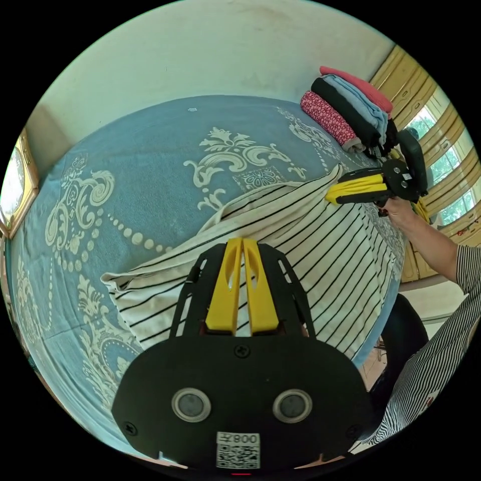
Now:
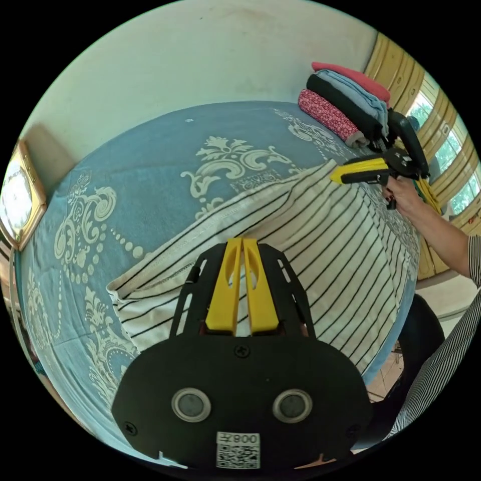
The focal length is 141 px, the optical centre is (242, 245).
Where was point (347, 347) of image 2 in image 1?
[336, 336]
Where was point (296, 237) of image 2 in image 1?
[293, 232]
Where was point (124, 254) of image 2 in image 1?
[122, 240]
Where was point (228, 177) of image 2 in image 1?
[231, 169]
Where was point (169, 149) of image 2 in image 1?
[172, 136]
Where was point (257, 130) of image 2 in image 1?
[259, 126]
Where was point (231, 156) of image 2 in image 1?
[234, 149]
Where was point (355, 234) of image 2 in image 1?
[345, 233]
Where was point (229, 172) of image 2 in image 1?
[232, 165]
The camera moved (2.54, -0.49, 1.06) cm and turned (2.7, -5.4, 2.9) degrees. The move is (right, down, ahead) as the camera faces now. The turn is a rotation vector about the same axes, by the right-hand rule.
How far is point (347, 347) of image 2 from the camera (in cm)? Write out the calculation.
Same point in image 1: (336, 336)
Lens distortion: too large to triangulate
Estimated depth ~ 19.1 cm
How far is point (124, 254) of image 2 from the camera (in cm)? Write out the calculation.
Same point in image 1: (122, 240)
Lens distortion: too large to triangulate
Estimated depth ~ 21.1 cm
